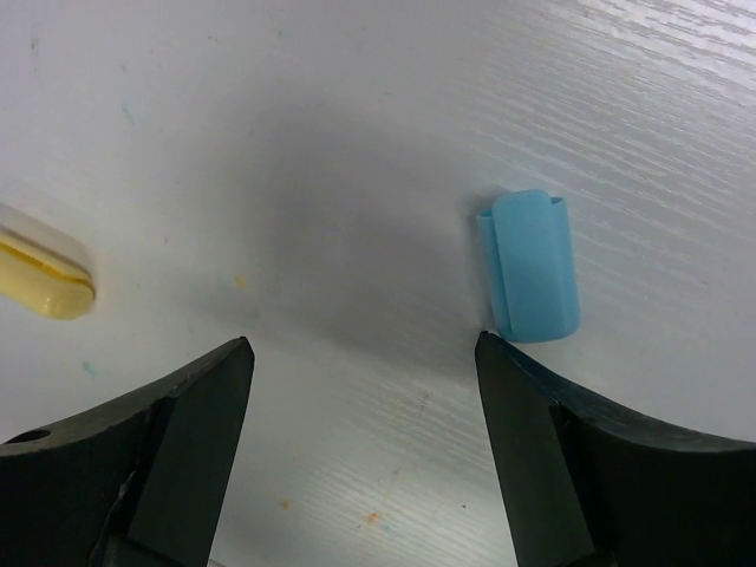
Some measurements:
The separation between the fingertips and the yellow marker near (38, 278) measures 4.5 inches.
The separation between the fingertips and the blue cap near (526, 225) measures 2.4 inches.
